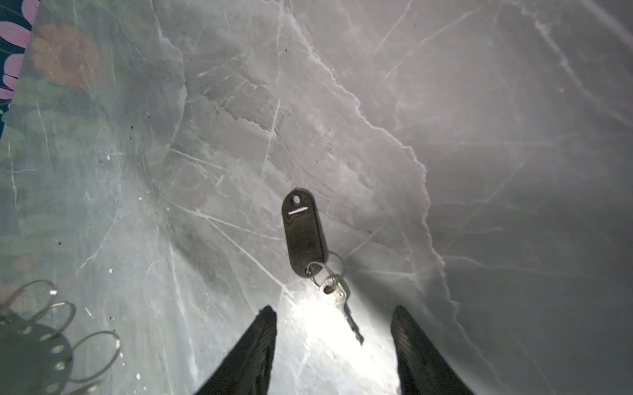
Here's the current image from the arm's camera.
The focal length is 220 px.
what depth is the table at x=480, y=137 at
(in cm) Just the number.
10.5
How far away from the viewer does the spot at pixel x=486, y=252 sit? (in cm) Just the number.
10.0
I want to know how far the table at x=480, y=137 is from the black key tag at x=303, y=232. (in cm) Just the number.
10.2
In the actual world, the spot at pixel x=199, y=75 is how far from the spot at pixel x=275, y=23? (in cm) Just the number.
7.7
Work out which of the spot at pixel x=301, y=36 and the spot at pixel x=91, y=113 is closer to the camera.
spot at pixel x=301, y=36
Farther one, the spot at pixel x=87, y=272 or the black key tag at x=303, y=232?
spot at pixel x=87, y=272
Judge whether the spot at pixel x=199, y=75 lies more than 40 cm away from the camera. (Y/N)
N.
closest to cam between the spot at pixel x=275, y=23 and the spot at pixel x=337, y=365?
spot at pixel x=337, y=365
